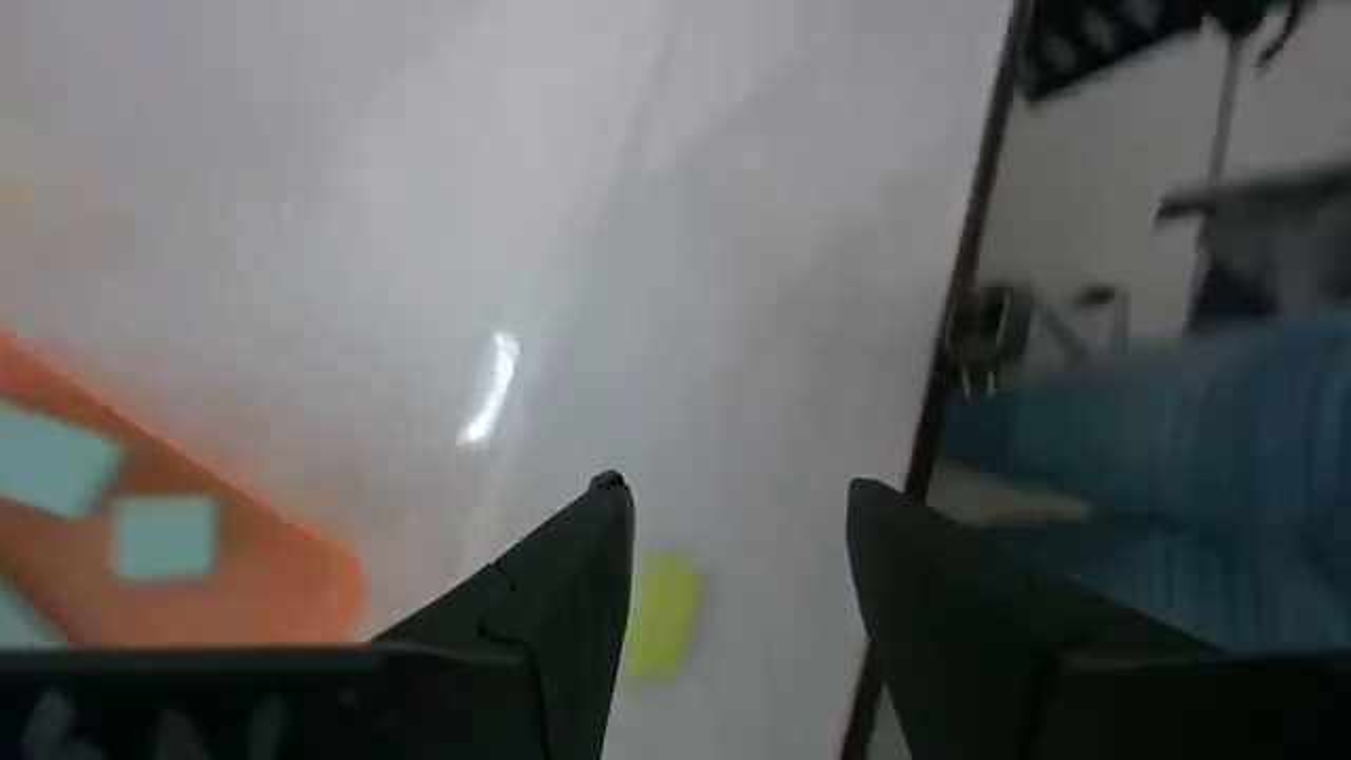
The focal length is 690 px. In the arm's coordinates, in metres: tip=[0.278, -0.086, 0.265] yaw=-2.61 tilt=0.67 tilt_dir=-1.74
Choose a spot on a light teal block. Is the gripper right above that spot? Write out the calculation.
Light teal block: at (58, 461)
Going straight down, the gripper lands at: (466, 492)
Gap right in the image ~ -0.151 m
Gap up in the image ~ 0.011 m
Image right, in the arm's axes = (cos(yaw), sin(yaw)) = (cos(-2.61), sin(-2.61)) = (-0.862, -0.507)
Image up, in the arm's axes = (-sin(yaw), cos(yaw)) = (0.507, -0.862)
Move = gap right * image right + gap up * image up = -0.151 * (-0.862, -0.507) + 0.011 * (0.507, -0.862) = (0.136, 0.067) m
Target = tip + move = (0.278, -0.086) + (0.136, 0.067) = (0.414, -0.019) m
Distance to move = sqrt(0.136**2 + 0.067**2) = 0.152 m
Lined up (within 0.02 m)? 0.152 >= 0.02, so no
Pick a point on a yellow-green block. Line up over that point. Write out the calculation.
Yellow-green block: at (668, 579)
Going straight down, the gripper lands at: (466, 492)
Gap right in the image ~ 0.111 m
Gap up in the image ~ -0.049 m
Image right, in the arm's axes = (cos(yaw), sin(yaw)) = (cos(-2.61), sin(-2.61)) = (-0.862, -0.507)
Image up, in the arm's axes = (-sin(yaw), cos(yaw)) = (0.507, -0.862)
Move = gap right * image right + gap up * image up = 0.111 * (-0.862, -0.507) + (-0.049) * (0.507, -0.862) = (-0.121, -0.014) m
Target = tip + move = (0.278, -0.086) + (-0.121, -0.014) = (0.157, -0.100) m
Distance to move = sqrt((-0.121)**2 + (-0.014)**2) = 0.122 m
Lined up to begin with (within 0.02 m)? 0.122 >= 0.02, so no
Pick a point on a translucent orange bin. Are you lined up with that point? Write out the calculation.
Translucent orange bin: at (279, 594)
Going straight down, the gripper lands at: (466, 492)
Gap right in the image ~ -0.079 m
Gap up in the image ~ -0.045 m
Image right, in the arm's axes = (cos(yaw), sin(yaw)) = (cos(-2.61), sin(-2.61)) = (-0.862, -0.507)
Image up, in the arm's axes = (-sin(yaw), cos(yaw)) = (0.507, -0.862)
Move = gap right * image right + gap up * image up = -0.079 * (-0.862, -0.507) + (-0.045) * (0.507, -0.862) = (0.045, 0.079) m
Target = tip + move = (0.278, -0.086) + (0.045, 0.079) = (0.323, -0.007) m
Distance to move = sqrt(0.045**2 + 0.079**2) = 0.091 m
Lined up (within 0.02 m)? 0.091 >= 0.02, so no
